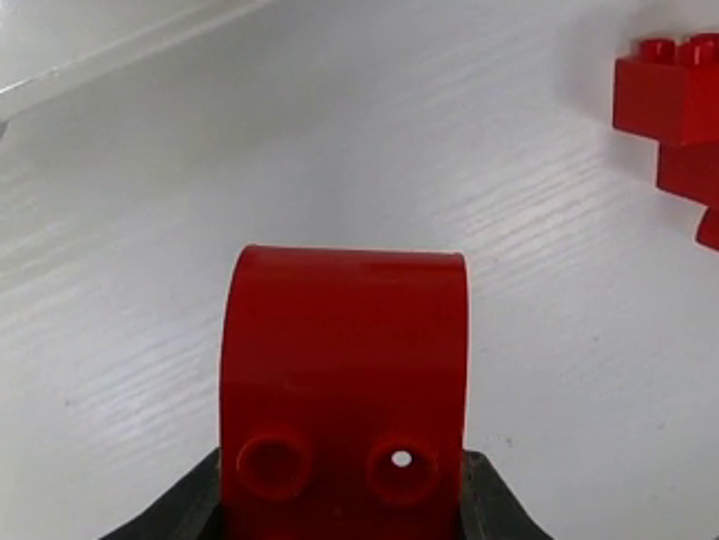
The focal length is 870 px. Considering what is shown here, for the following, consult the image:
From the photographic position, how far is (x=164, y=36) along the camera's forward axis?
20.5cm

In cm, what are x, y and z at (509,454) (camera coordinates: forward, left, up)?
(27.3, -4.8, -5.9)

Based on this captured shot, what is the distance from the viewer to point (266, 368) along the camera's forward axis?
4.42 inches

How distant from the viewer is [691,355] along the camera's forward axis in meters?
0.283

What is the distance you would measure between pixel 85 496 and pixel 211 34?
12.6 centimetres

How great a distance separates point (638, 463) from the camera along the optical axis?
0.291 m

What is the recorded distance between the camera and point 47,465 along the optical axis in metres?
0.228

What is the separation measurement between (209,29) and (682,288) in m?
0.163

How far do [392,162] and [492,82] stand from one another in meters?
0.033

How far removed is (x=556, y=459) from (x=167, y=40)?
0.174 metres

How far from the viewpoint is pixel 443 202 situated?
0.790 feet

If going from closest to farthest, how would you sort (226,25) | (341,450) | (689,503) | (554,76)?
(341,450) → (226,25) → (554,76) → (689,503)

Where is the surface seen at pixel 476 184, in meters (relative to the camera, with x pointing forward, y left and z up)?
(0.242, -0.032, 0.023)

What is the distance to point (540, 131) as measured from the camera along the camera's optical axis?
0.243m

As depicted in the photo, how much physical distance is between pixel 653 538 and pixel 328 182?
18.2 centimetres

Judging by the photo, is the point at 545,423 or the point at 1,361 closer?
the point at 1,361

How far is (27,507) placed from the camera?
230 mm

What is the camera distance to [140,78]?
20.8 centimetres

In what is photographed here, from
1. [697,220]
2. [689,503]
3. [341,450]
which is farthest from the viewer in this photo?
[689,503]

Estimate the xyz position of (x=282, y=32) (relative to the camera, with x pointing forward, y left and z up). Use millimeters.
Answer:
(215, 18, 56)

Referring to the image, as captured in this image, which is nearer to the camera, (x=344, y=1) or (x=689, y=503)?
(x=344, y=1)

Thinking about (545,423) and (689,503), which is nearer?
(545,423)

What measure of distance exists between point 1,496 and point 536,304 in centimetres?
16.0
